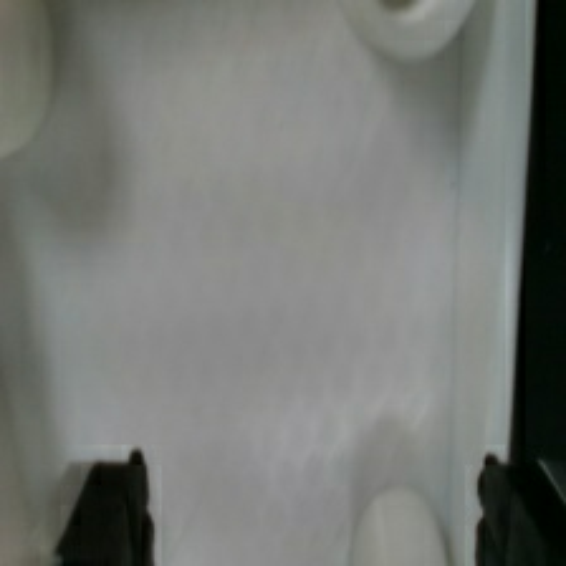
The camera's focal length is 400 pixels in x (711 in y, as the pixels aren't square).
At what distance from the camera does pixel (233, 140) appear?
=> 124 mm
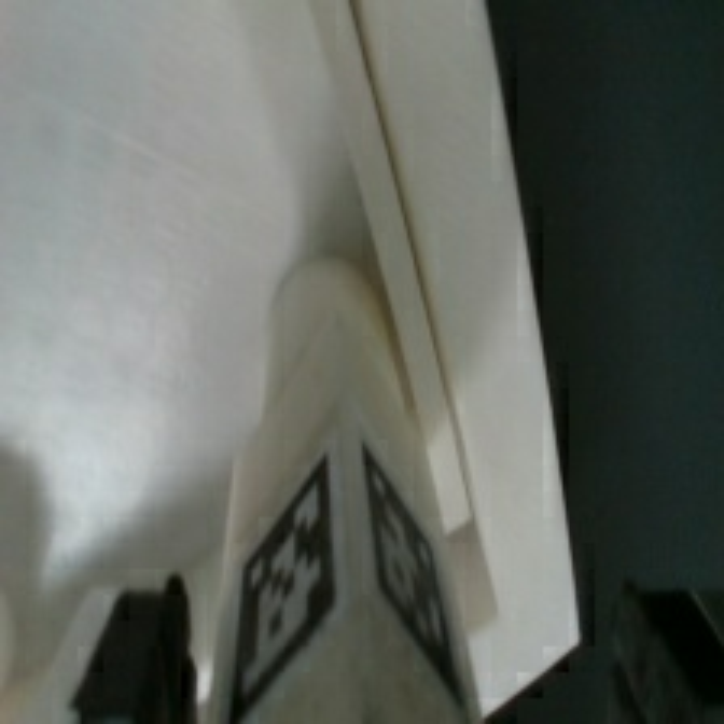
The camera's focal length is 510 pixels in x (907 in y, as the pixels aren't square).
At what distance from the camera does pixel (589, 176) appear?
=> 140 mm
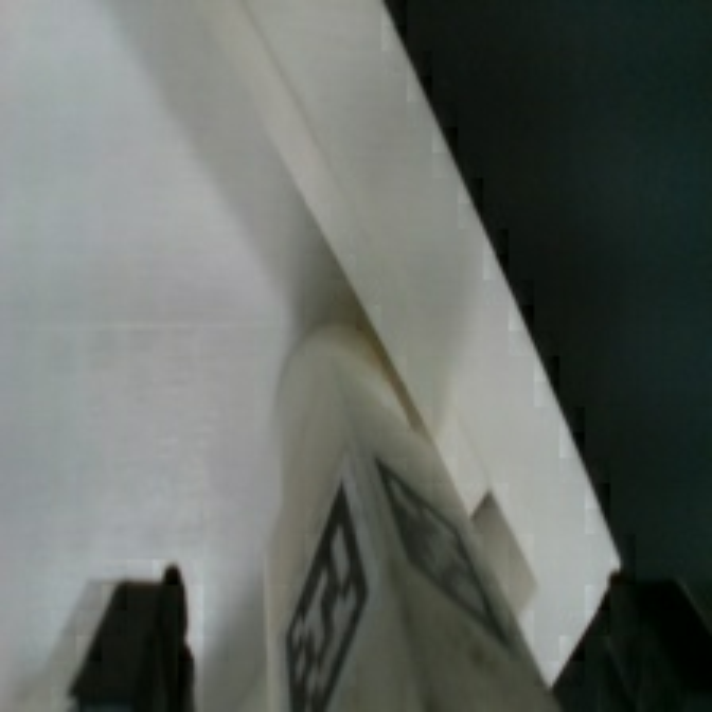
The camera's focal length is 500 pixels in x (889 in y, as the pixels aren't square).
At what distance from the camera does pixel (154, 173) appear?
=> 124 mm
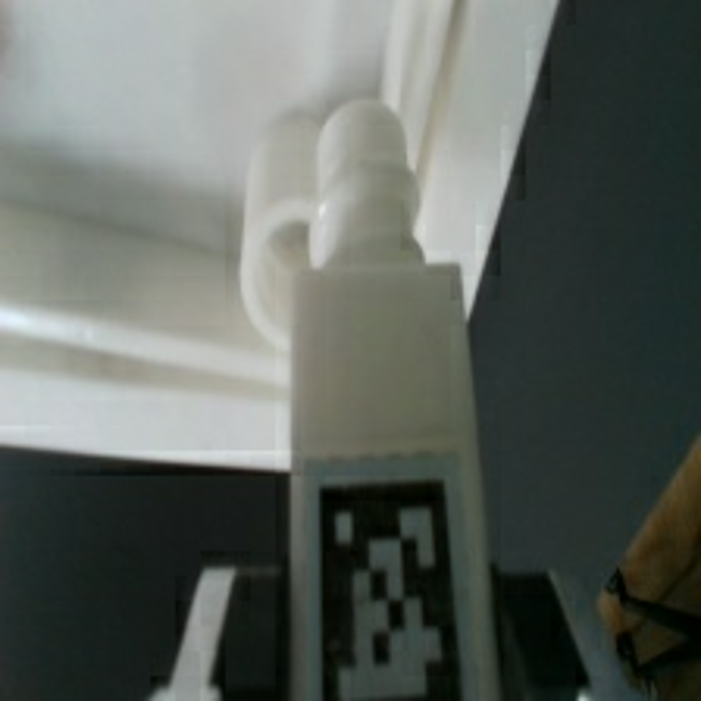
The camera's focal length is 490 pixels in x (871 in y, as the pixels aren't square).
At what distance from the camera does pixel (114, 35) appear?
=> 137 mm
